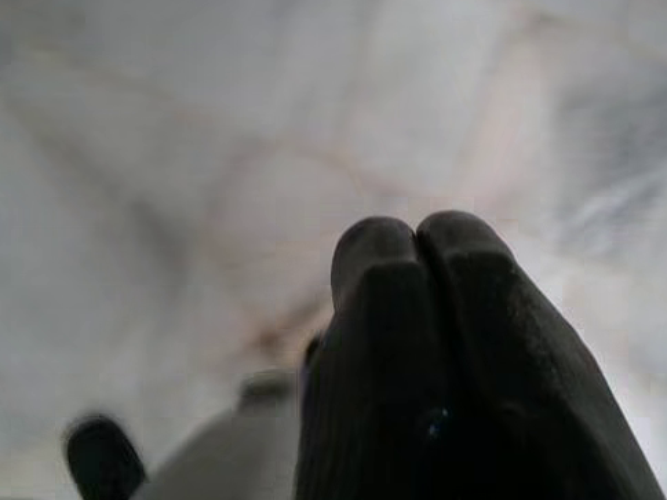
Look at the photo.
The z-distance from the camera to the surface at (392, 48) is 0.628 metres.
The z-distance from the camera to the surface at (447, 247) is 0.075 metres.
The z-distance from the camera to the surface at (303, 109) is 0.636 metres.
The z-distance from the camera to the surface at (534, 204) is 0.618 metres.
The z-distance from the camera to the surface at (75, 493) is 0.643 metres.
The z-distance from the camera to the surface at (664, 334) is 0.605 metres.
